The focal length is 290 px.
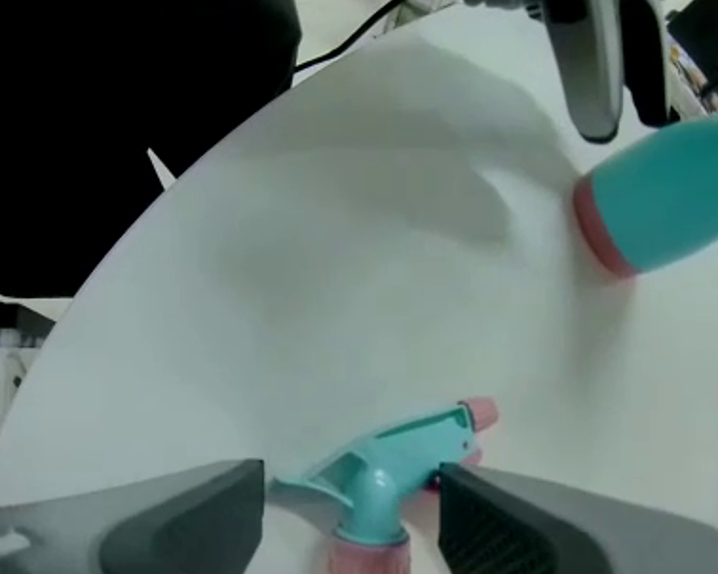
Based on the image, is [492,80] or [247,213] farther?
[492,80]

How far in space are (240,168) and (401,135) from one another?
0.084 m

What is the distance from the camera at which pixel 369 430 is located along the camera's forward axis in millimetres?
106

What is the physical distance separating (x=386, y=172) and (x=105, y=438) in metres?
0.176

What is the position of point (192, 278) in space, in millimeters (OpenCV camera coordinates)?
(-69, -5, 110)

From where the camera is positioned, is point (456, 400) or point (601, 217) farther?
point (601, 217)

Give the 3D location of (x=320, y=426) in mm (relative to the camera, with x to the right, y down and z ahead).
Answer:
(-15, 55, 104)

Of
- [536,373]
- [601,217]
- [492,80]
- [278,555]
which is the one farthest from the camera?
[492,80]

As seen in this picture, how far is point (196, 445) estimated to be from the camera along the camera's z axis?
0.306 feet

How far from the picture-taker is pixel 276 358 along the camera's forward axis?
0.108 meters

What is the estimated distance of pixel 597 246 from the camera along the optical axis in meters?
0.156

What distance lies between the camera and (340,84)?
15.0 centimetres

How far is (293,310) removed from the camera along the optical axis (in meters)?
0.114

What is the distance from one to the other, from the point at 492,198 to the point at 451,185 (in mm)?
25

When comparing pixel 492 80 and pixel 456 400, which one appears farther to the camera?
pixel 492 80

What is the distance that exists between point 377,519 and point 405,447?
0.099 feet

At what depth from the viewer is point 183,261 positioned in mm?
111

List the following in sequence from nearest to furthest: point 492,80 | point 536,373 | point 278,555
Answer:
point 278,555 < point 536,373 < point 492,80

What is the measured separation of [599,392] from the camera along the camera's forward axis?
0.439ft

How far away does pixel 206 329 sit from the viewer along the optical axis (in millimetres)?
106

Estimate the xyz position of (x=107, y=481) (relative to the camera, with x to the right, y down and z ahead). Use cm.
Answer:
(-10.8, 8.0, 8.0)

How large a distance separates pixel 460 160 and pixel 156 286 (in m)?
0.162

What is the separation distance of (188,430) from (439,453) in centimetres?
10.1
